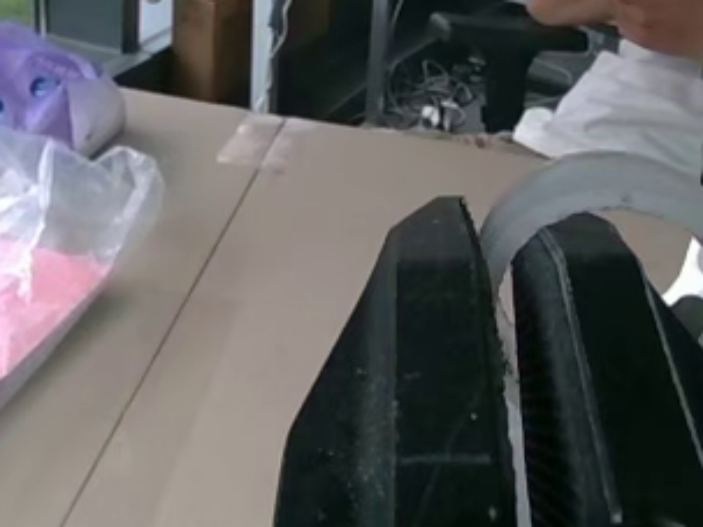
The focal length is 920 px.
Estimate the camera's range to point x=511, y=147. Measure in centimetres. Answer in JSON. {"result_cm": 109.8}
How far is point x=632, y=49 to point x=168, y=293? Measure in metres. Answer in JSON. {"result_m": 0.716}
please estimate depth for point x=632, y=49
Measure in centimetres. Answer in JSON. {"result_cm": 103.5}
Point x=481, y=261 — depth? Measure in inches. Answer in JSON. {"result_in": 3.2}
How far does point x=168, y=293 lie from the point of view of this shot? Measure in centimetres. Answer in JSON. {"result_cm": 52.1}
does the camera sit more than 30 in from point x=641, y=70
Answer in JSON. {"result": true}
